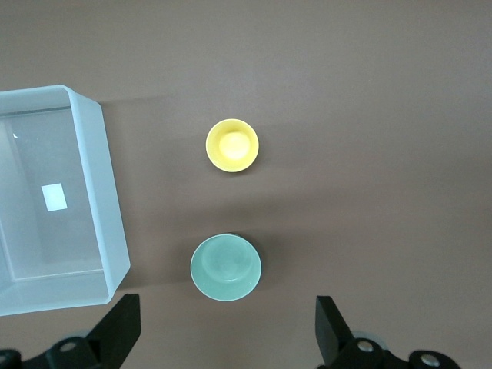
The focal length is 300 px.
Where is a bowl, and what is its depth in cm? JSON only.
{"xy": [226, 263], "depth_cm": 54.9}
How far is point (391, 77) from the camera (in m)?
0.50
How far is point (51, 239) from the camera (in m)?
0.54
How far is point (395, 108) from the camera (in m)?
0.51
